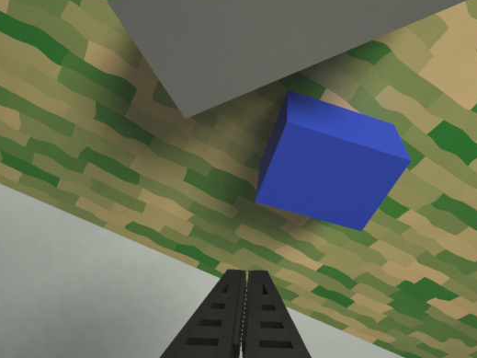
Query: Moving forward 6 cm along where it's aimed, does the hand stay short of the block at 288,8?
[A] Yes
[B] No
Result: B
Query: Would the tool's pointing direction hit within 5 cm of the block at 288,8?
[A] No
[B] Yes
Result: A
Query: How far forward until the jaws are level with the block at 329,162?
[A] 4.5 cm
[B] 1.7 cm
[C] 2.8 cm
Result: A
